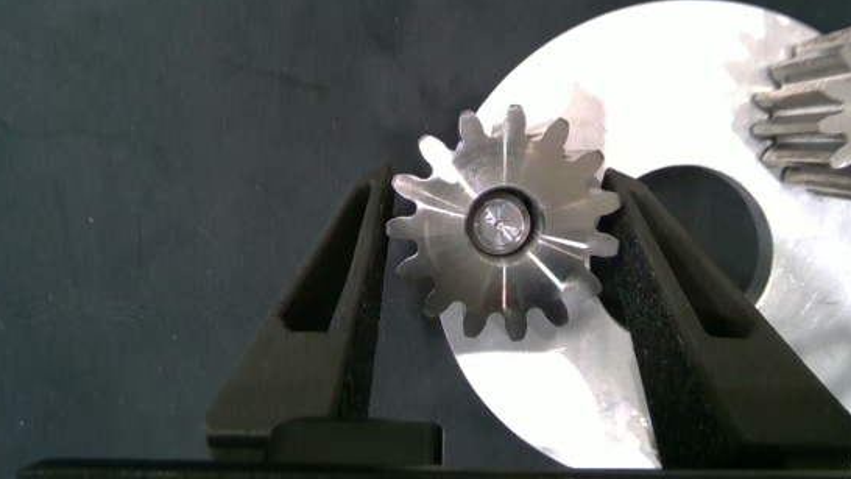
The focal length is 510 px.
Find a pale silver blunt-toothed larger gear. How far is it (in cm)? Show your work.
Location: (508, 198)
Endpoints: (388, 223), (596, 223)
Span in pixels = 596 − 388 = 208 px
True span ≈ 4.4 cm
Depth = focal length × true span / span in pixels = 510 × 4.4 / 208 = 10.8 cm
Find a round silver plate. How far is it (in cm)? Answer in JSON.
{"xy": [650, 75], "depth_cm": 13.5}
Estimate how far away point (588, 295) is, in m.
0.106
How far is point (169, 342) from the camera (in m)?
0.151
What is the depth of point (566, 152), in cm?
13.1
